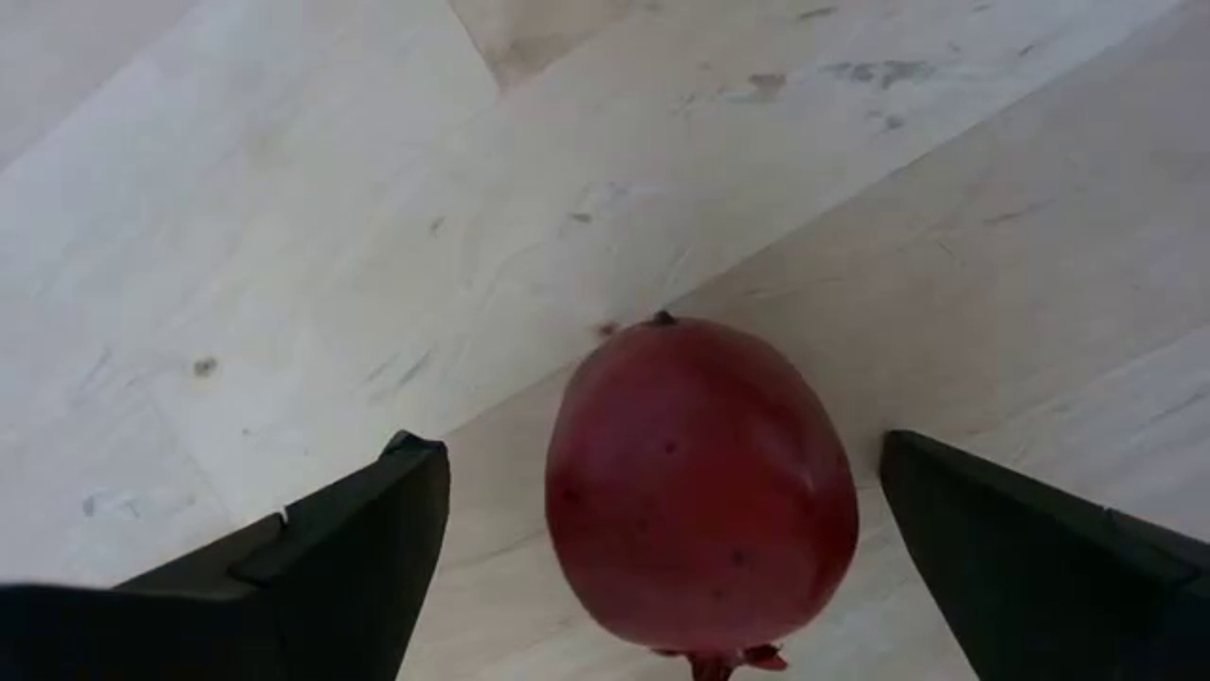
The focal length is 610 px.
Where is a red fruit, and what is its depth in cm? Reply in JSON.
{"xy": [704, 494], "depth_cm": 7.1}
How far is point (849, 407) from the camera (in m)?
0.105
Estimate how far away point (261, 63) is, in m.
0.109
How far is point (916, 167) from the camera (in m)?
0.097
